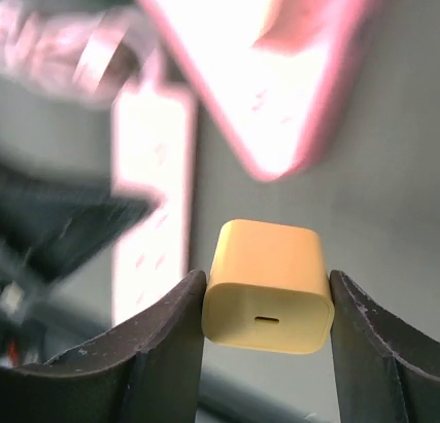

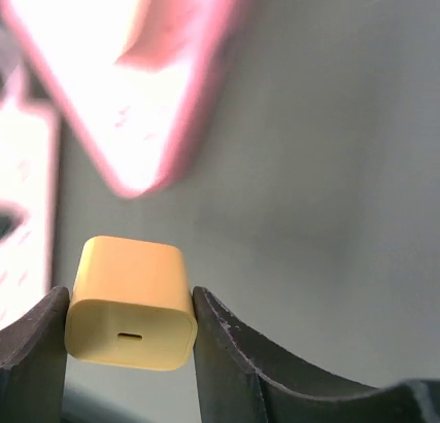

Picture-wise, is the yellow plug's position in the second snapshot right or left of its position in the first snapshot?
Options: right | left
left
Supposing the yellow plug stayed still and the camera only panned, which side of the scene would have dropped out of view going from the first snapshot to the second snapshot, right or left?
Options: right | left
left
